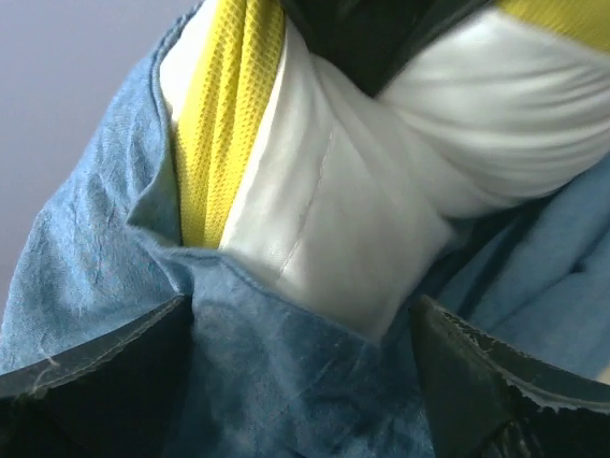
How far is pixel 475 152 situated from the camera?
0.389 feet

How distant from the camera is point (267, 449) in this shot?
11.5cm

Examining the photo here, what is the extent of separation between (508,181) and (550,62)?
45mm

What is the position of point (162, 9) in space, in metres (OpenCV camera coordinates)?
(-0.183, -0.282, 0.544)

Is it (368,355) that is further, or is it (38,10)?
(38,10)

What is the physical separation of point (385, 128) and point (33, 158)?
0.59m

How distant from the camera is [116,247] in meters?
0.12

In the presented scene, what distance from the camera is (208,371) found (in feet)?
0.37

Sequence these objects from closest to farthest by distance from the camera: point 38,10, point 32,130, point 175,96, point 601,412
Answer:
1. point 601,412
2. point 175,96
3. point 38,10
4. point 32,130

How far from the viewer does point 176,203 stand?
0.361 feet

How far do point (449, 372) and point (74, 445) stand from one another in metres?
0.08

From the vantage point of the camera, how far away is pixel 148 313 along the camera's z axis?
121mm

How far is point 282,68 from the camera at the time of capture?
0.09 meters

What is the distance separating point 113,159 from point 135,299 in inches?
1.60

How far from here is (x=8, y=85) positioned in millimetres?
507

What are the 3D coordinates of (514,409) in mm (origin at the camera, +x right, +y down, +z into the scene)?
(34, 29, 64)

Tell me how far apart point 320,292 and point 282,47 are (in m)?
0.06

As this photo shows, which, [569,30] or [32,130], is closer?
[569,30]

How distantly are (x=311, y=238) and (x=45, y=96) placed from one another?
0.56 m

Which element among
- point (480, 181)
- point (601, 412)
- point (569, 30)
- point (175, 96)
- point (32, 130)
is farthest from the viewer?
point (32, 130)

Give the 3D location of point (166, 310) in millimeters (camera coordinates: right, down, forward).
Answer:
(-39, 23, 119)

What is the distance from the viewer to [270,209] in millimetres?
101
